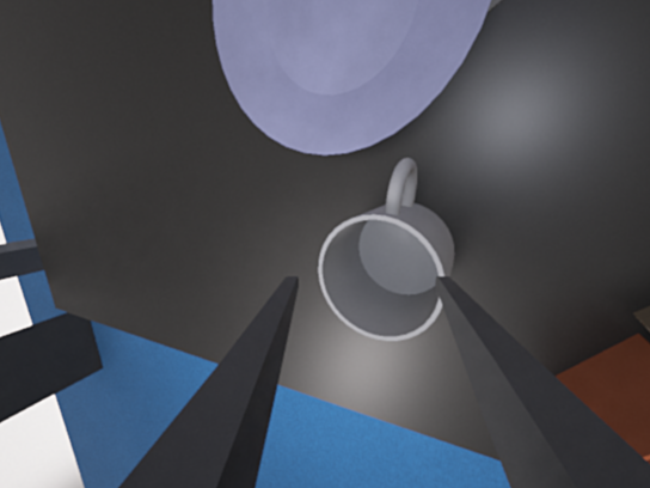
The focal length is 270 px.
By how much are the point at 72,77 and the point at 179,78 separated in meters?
0.243

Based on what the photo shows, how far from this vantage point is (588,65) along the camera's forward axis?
0.155 m

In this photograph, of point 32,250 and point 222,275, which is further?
point 32,250

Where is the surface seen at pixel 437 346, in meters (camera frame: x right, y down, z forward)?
(0.108, 0.095, 0.253)

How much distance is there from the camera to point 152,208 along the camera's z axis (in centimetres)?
42.1

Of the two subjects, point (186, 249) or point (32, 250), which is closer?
point (186, 249)

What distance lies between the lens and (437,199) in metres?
0.220

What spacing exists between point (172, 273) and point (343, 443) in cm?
142.4

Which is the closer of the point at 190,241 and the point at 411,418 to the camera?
the point at 411,418

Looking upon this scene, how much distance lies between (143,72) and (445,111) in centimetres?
37.6

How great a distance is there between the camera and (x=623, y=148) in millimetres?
156

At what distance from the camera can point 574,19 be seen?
15.3cm

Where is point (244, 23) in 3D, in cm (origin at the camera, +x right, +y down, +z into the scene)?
(-7.4, -20.8, 25.5)

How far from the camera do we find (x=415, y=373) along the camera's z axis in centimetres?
27.3

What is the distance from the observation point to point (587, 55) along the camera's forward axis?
154mm

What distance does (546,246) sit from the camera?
190 mm

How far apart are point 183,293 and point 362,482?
5.139 feet
